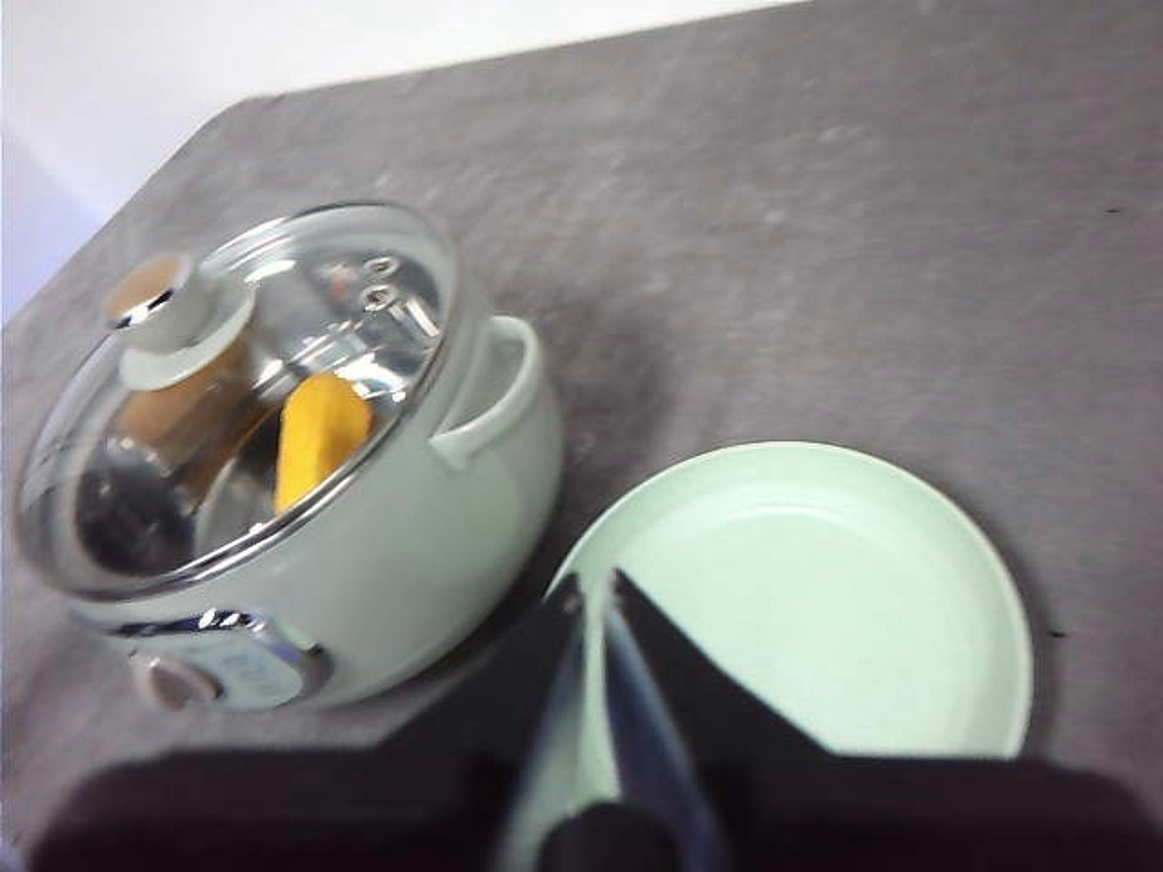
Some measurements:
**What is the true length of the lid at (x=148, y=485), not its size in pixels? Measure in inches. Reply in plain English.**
Maybe 9.1 in.

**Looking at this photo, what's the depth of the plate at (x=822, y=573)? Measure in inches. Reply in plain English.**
I'd estimate 14.2 in.

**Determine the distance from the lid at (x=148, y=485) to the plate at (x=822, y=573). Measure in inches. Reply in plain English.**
It's about 13.3 in.

